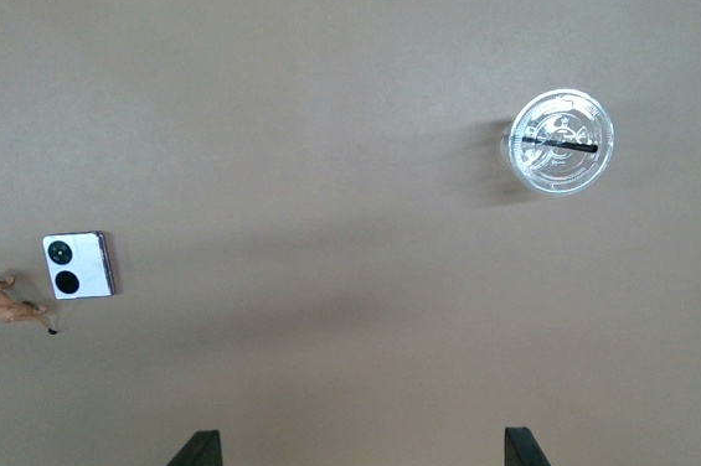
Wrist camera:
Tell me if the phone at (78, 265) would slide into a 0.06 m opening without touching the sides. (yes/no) no
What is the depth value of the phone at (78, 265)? Around 0.616 m.
